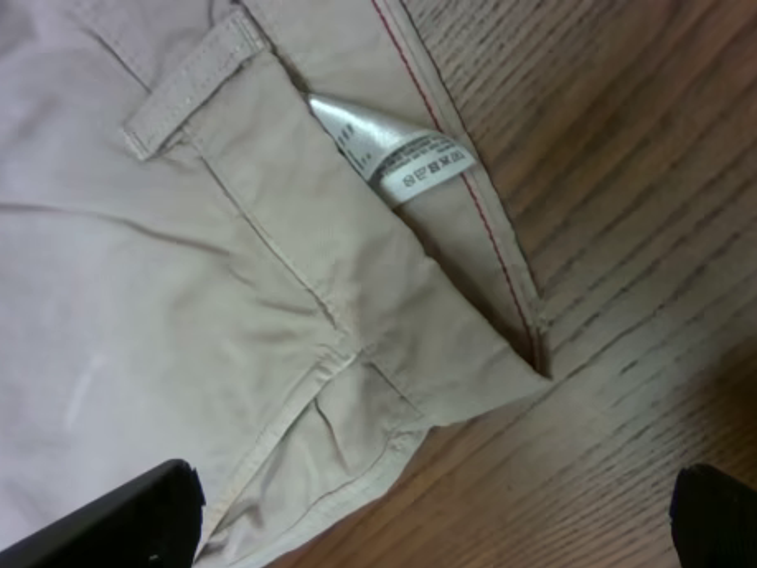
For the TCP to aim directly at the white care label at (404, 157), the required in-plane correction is 0.4 inches left and 1.7 inches up.
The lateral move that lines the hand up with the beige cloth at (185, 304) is 3.6 inches left.
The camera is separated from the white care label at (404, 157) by 5.9 inches.
